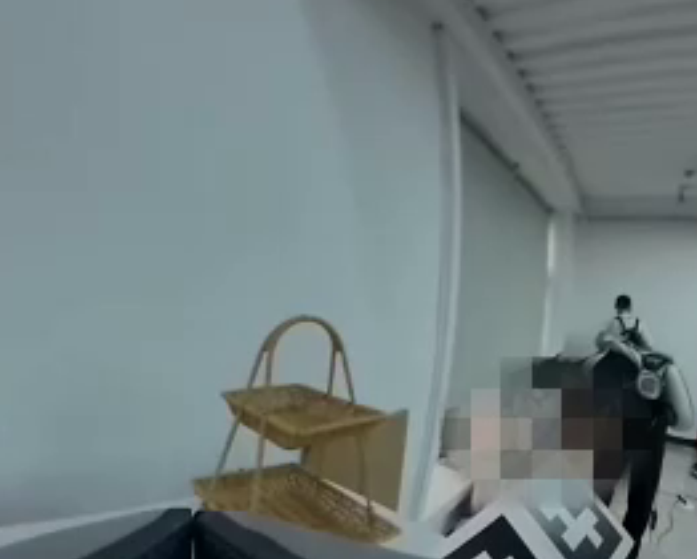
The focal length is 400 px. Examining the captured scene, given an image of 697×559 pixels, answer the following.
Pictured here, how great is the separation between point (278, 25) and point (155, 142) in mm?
531

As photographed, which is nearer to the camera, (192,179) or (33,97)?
(33,97)

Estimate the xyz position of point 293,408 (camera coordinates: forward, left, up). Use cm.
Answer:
(57.4, 7.3, -18.9)

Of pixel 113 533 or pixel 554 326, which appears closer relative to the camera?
pixel 113 533

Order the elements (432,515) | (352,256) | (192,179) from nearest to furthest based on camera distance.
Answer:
(192,179)
(352,256)
(432,515)

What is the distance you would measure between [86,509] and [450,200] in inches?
67.68

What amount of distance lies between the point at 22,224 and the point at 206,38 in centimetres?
58.5

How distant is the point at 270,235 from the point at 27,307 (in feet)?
1.882

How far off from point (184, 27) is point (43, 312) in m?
0.672

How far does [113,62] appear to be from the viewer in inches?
24.51

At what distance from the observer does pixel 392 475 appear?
1.474 m

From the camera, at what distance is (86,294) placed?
0.590m

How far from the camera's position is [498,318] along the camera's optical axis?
2919mm

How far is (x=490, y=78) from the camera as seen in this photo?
2254 millimetres

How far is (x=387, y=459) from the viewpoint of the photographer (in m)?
1.434

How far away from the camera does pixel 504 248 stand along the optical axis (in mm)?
2984

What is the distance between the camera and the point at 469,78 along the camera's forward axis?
7.315 ft

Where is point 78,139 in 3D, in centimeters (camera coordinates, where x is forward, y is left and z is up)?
(57.5, 44.7, 26.1)

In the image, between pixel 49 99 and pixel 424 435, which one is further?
pixel 424 435

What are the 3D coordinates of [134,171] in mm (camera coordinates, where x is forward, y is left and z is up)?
(666, 384, 213)

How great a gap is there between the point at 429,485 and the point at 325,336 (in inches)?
45.90

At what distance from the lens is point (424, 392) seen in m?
1.707

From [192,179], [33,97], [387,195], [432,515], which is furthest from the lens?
[432,515]
